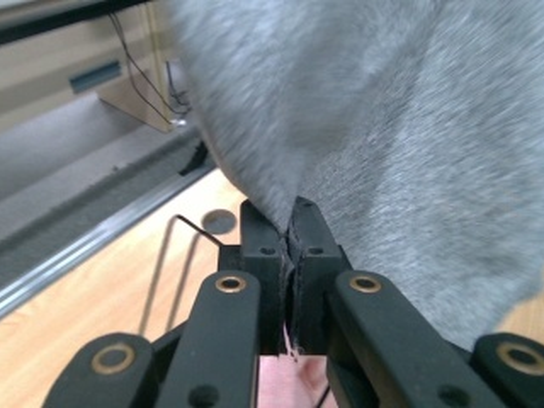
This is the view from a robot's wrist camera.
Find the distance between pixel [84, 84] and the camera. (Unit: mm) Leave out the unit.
1300
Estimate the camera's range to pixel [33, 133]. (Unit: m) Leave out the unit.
1.668
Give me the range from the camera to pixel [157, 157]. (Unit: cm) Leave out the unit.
158.7
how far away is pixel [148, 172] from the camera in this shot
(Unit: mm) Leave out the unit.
1509
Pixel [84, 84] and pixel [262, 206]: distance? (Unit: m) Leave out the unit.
1.454
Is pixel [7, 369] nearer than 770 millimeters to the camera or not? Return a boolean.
True
